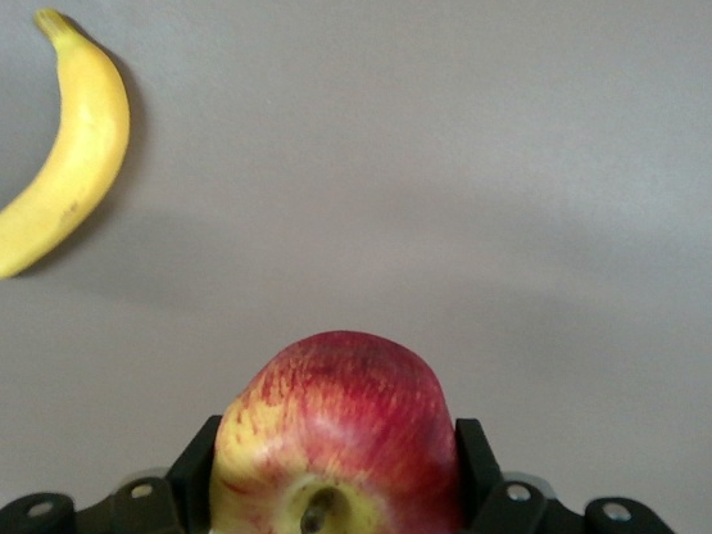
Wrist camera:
Question: Who's farther from the camera here, pixel (552,206) or pixel (452,475)?
Answer: Farther: pixel (552,206)

Question: From this vantage point, how far off is pixel (128,293)?
Answer: 387 mm from the camera.

Question: From the camera, how far is pixel (313,247)?
Answer: The depth is 384 mm.

Question: 700 mm: is pixel (64,35) farther than that from the camera? (Y/N)
Answer: N

